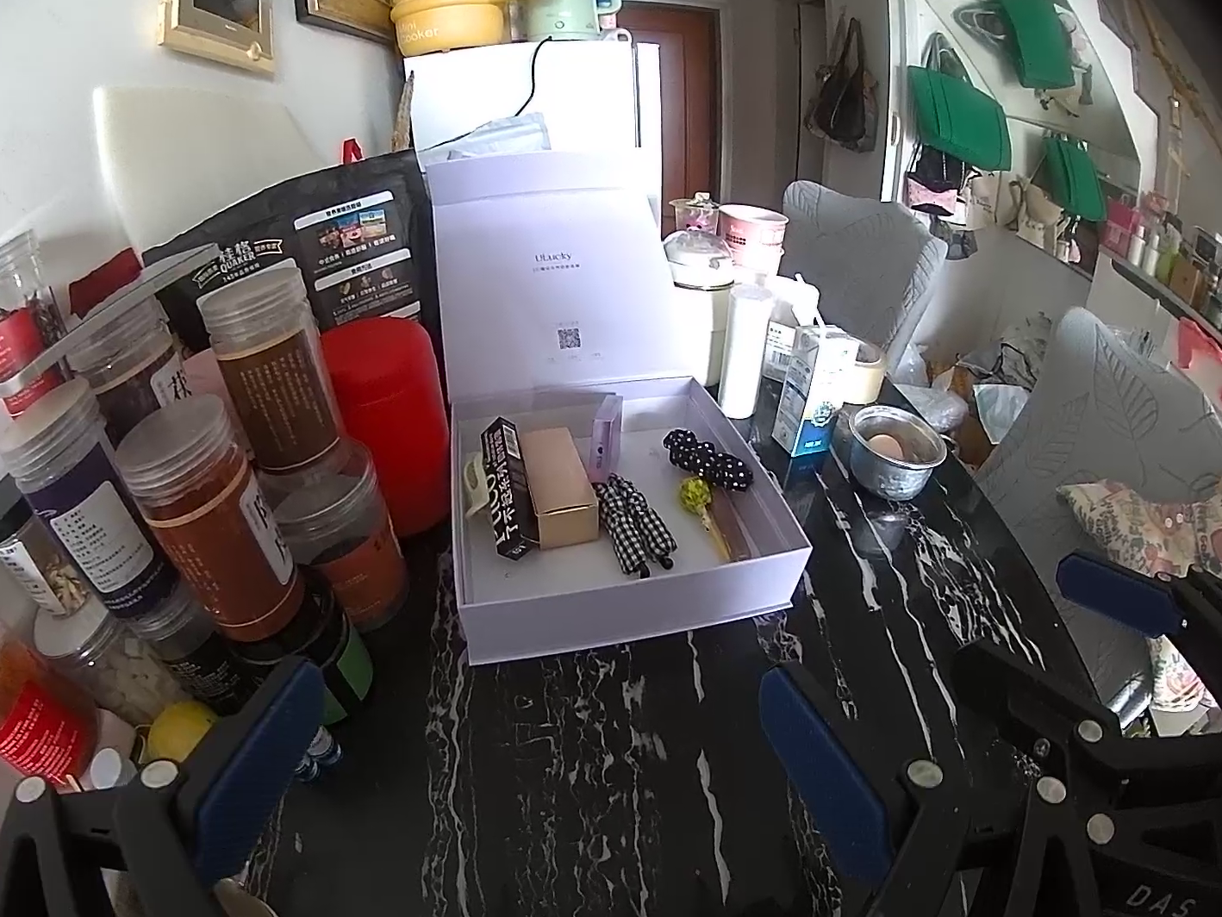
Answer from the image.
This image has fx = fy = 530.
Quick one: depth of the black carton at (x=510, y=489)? 37 centimeters.
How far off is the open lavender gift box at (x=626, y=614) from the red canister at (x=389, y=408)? 20 centimeters.
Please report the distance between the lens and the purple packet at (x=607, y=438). 38 centimeters.
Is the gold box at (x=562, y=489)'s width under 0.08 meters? Yes.
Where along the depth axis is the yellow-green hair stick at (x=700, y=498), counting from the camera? 39 centimeters.
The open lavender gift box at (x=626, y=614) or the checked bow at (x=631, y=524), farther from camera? The checked bow.
